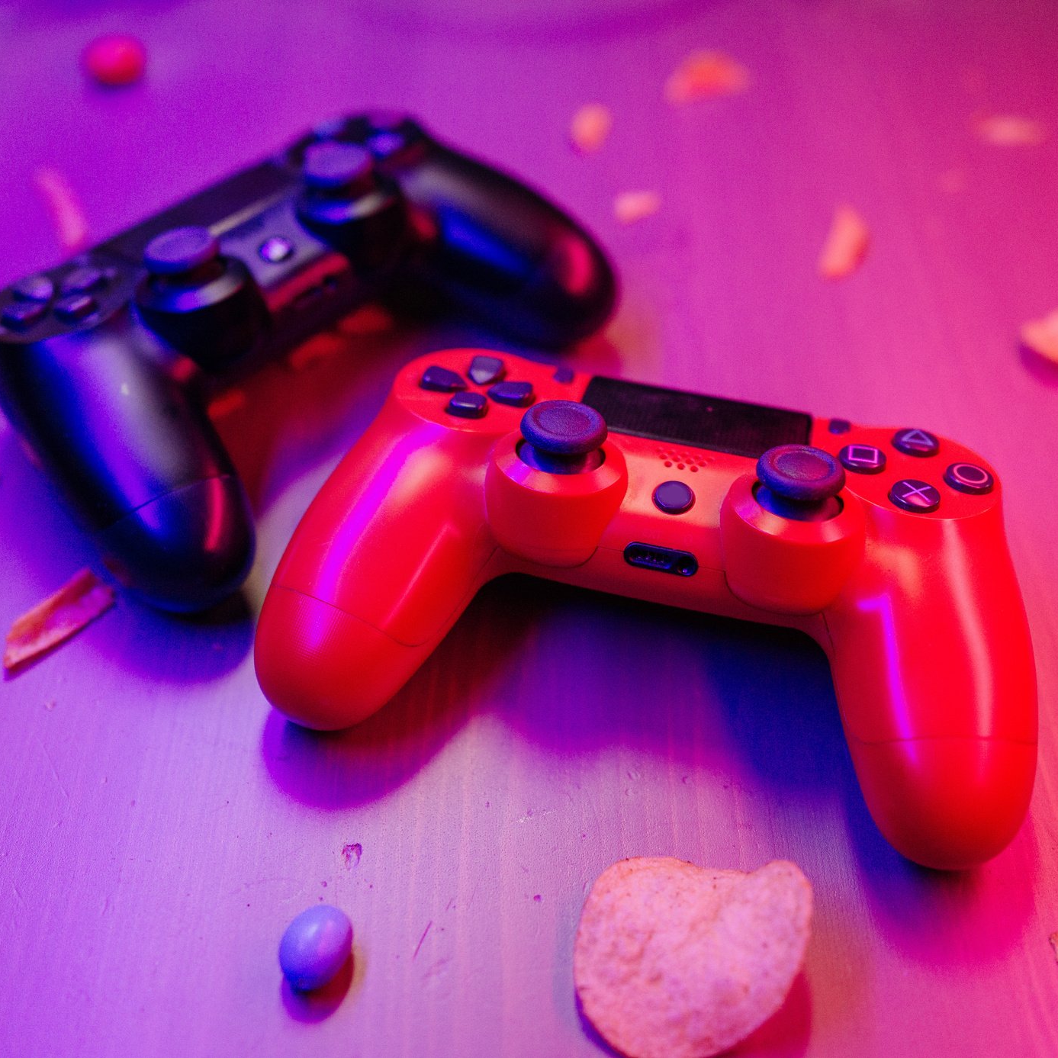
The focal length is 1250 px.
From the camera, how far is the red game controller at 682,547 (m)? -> 0.266
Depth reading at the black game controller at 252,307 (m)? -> 0.312
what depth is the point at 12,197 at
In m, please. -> 0.419
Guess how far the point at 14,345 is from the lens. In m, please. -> 0.301
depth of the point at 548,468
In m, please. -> 0.265
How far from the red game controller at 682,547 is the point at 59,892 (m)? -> 0.148
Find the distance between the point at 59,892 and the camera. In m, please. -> 0.259
